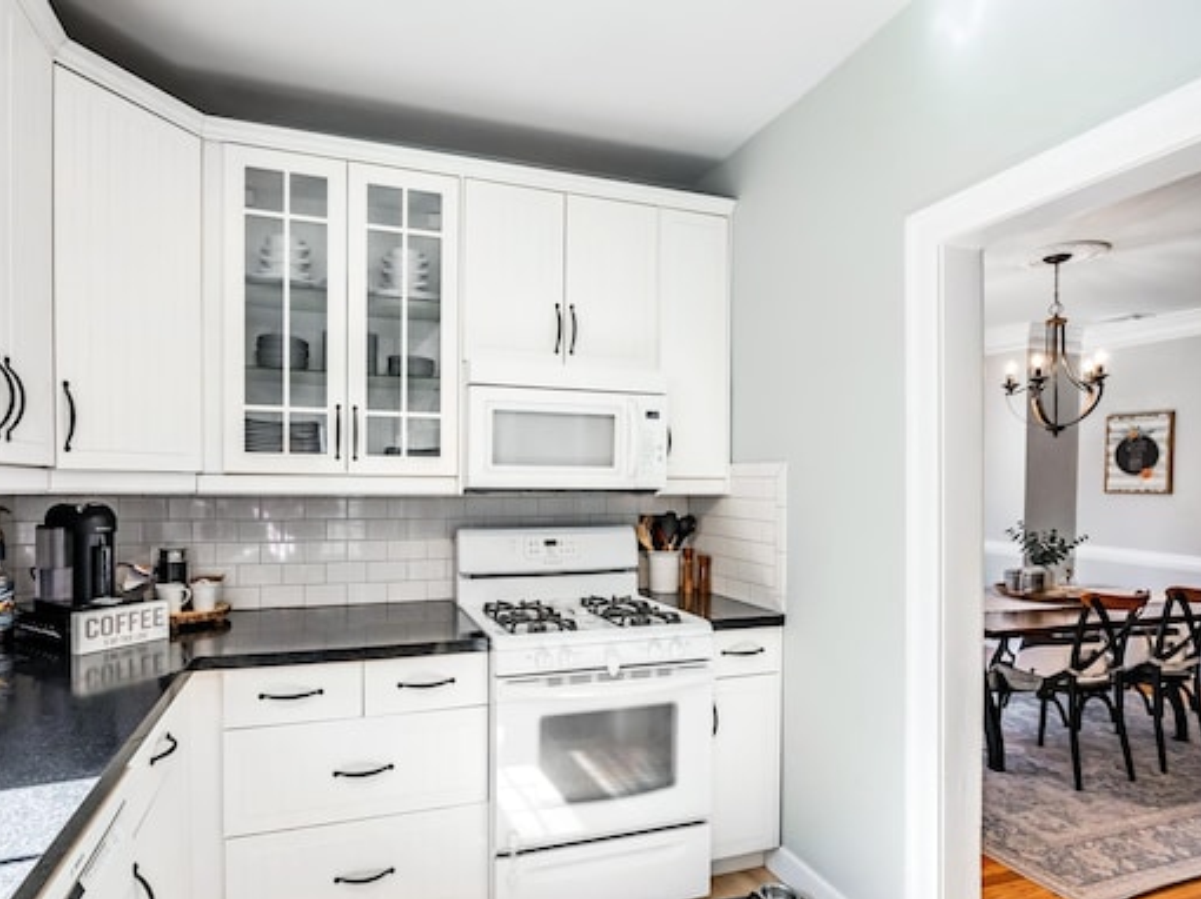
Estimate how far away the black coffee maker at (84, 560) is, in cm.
207.2
